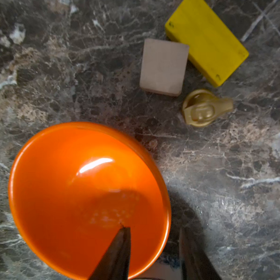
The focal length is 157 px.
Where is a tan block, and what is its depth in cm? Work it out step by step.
Location: (163, 67)
Endpoints: (141, 63), (185, 71)
Span in pixels = √((185 − 141)² + (71 − 63)²) = 45 px
Physical span ≈ 3.0 cm
Depth = focal length × physical span / span in pixels = 157 × 3.0 / 45 = 10.5 cm
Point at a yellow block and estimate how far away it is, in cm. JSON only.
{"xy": [207, 40], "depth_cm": 11.4}
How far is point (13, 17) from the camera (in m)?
0.14
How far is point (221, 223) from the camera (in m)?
0.16
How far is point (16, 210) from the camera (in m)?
0.11
